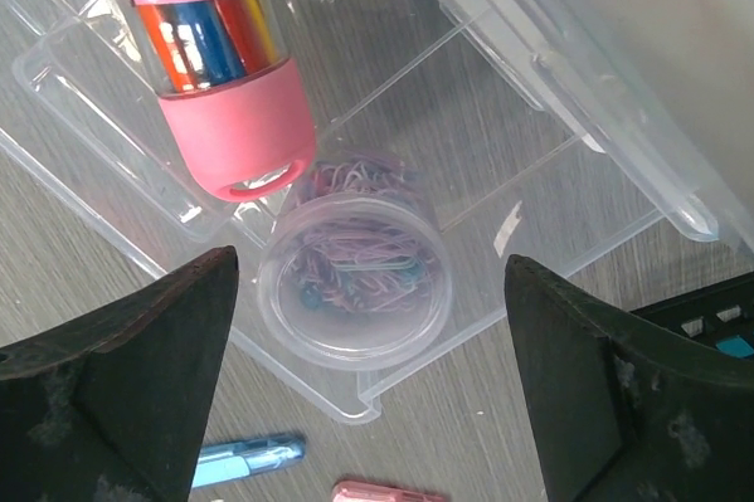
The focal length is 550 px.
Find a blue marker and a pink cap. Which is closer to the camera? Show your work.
Blue marker: pixel (243, 458), depth ~ 34.9 cm
Pink cap: pixel (243, 130), depth ~ 15.6 cm
Comparison: 15.6 < 34.9
Closer to the camera: pink cap
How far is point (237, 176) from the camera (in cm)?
16.3
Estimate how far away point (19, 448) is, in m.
0.061
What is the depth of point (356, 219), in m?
0.171
